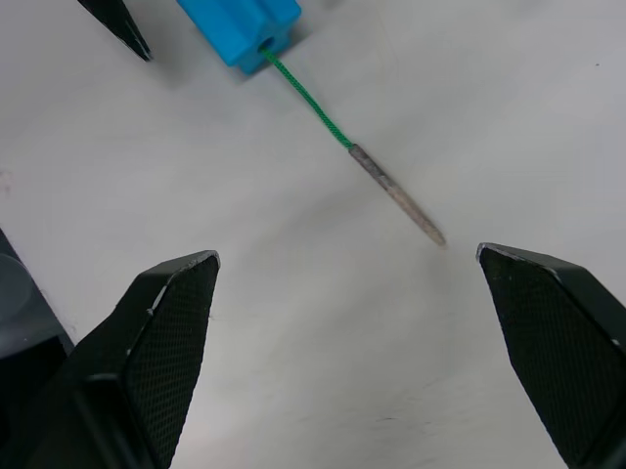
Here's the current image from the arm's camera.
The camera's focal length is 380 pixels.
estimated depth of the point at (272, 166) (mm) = 148
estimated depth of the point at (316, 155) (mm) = 149
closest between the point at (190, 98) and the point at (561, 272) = point at (561, 272)
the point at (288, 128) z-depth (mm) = 149
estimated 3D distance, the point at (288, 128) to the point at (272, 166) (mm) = 16
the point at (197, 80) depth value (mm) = 147
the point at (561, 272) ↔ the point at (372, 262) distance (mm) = 80
